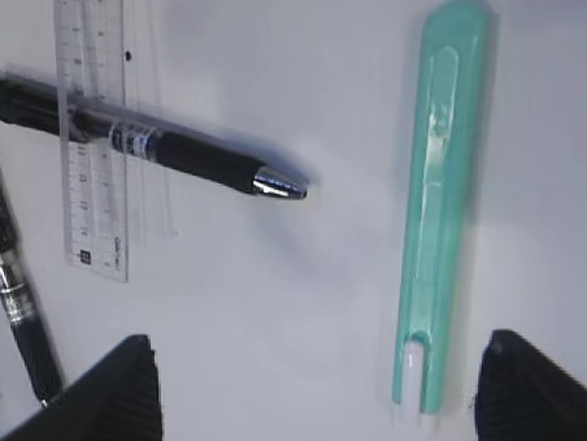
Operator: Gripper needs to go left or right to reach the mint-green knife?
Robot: right
